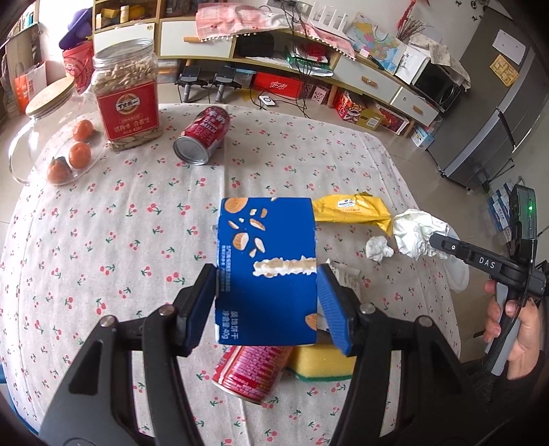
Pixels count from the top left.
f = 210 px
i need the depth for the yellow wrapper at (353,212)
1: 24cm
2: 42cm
1

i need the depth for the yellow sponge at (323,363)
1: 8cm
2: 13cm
2

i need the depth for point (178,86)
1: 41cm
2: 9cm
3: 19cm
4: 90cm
4

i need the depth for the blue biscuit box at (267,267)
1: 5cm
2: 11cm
2

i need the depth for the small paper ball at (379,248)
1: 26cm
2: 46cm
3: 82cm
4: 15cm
1

